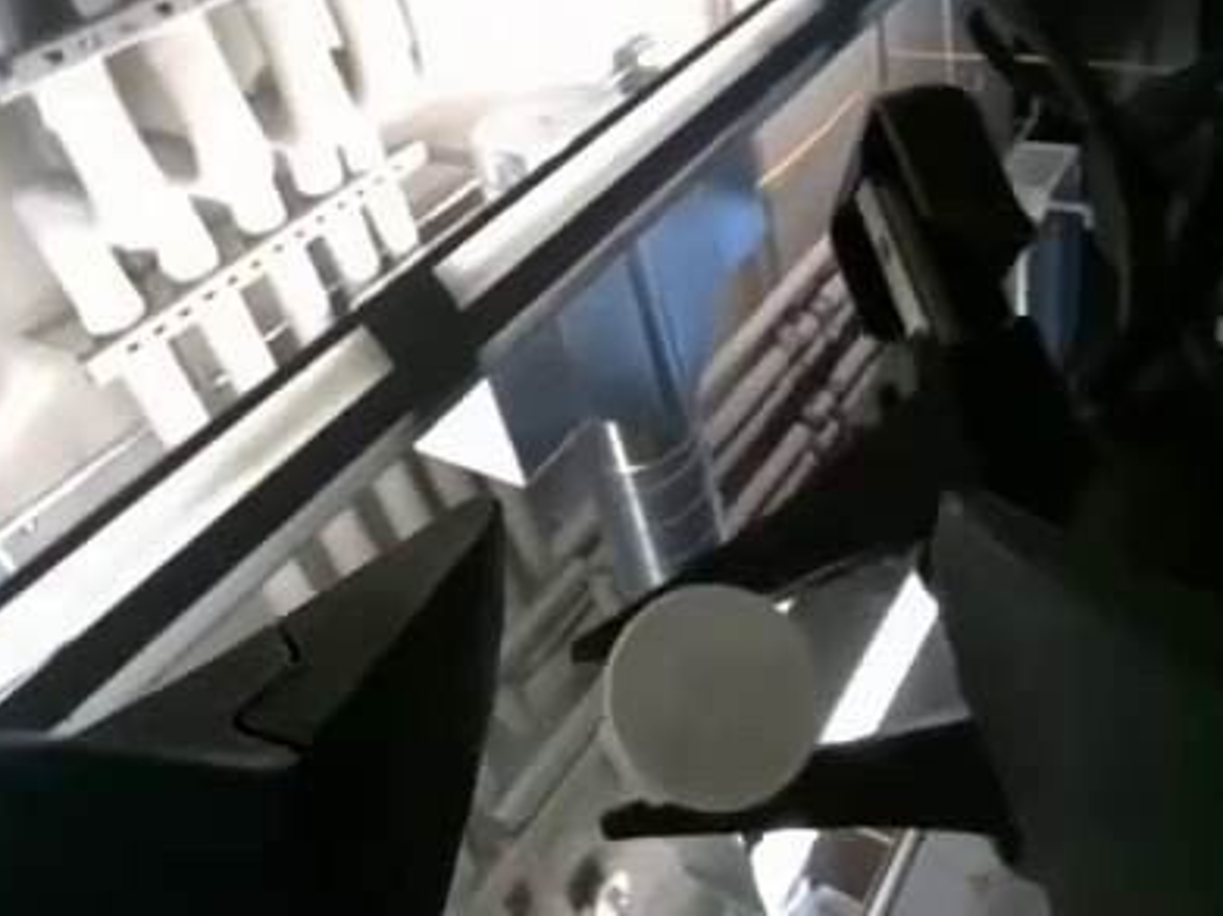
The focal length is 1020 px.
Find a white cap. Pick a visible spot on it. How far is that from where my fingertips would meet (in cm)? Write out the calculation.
Where the fingertips would meet: at (717, 540), depth: about 11.0 cm
White cap: at (714, 723), depth: about 12.2 cm
Forward = object depth - fingertip depth = 12.2 - 11.0 = 1.2 cm
Right of the fingertips: about 0.1 cm
Down from the fingertips: about 2.4 cm
Distance = sqrt(forward^2 + right^2 + down^2) = sqrt(1.2^2 + 0.1^2 + 2.4^2) = 2.7 cm
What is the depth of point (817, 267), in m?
3.414
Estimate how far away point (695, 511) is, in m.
2.456
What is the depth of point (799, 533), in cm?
16.4
